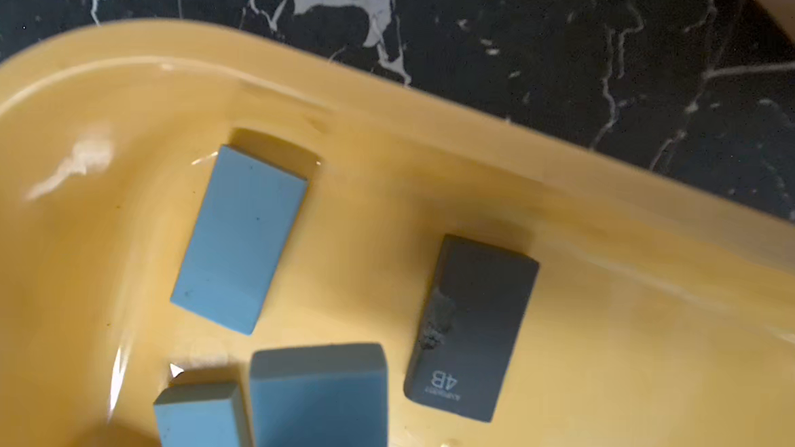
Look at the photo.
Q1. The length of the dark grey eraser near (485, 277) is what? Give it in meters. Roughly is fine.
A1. I'd guess 0.04 m.

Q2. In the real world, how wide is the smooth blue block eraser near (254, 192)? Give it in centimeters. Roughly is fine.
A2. It measures about 2 cm.

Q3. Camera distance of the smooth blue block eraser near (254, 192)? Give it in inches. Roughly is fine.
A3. I'd estimate 5 in.

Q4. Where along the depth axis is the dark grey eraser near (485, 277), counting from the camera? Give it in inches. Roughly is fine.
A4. It's about 5 in away.

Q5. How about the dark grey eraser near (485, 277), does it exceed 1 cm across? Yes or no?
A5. Yes.

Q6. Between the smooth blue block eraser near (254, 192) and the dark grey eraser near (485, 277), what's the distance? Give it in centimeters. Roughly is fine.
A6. Close to 6 cm.

